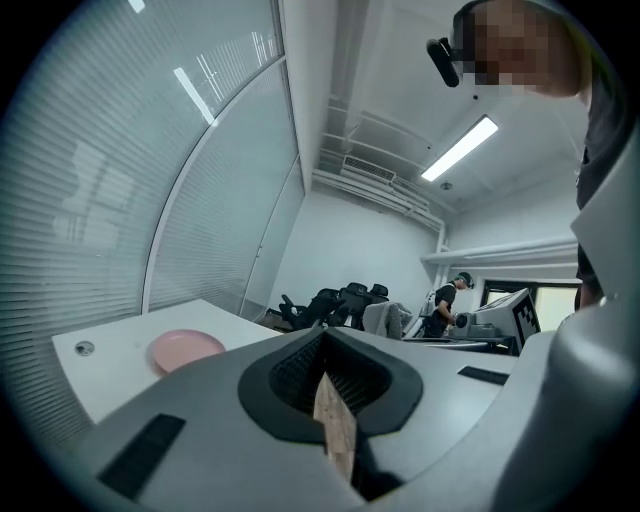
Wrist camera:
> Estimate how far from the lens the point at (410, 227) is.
2715 millimeters
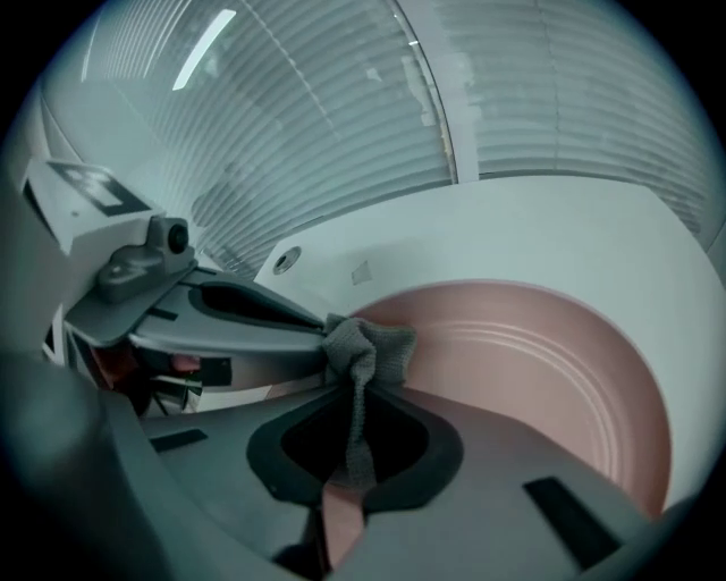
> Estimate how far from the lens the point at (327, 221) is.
304 millimeters
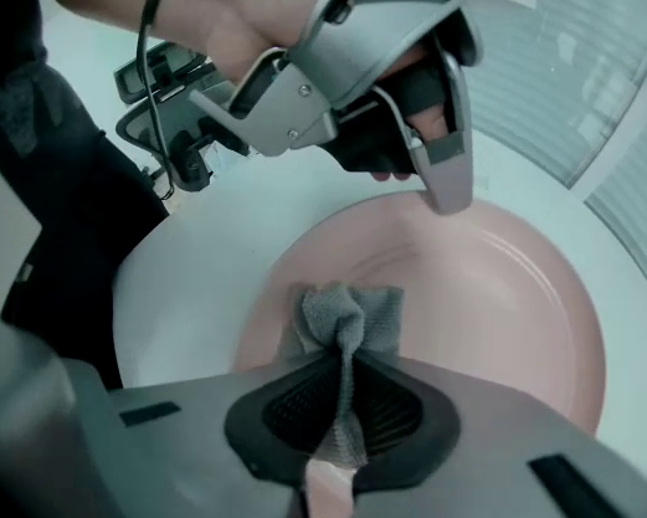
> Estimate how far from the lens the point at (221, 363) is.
122 millimeters
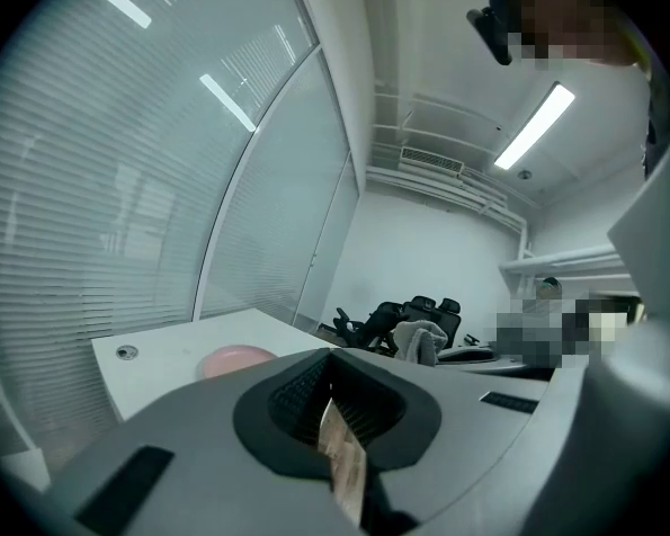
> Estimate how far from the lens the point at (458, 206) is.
2301 millimeters
